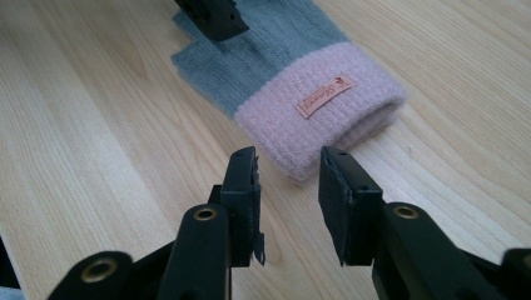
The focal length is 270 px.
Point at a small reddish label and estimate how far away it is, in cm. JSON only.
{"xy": [340, 84], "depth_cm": 13.7}
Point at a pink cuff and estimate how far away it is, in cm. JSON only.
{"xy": [292, 135], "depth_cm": 13.1}
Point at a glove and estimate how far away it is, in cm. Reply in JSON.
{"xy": [307, 94], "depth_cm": 13.8}
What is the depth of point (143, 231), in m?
0.154
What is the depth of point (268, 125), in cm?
13.6
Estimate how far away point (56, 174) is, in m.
0.168
